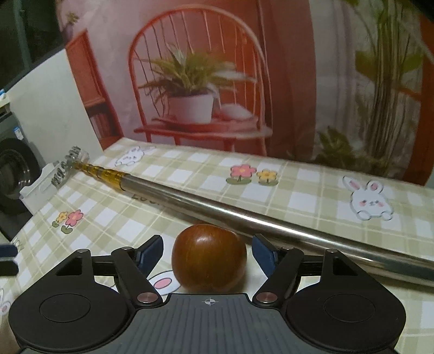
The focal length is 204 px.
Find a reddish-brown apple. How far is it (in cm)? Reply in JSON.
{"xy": [210, 258], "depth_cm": 15.0}
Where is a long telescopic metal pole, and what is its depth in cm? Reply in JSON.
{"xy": [244, 215], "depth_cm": 20.9}
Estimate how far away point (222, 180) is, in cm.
30.4
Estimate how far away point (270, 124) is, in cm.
47.2
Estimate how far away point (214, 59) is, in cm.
40.6
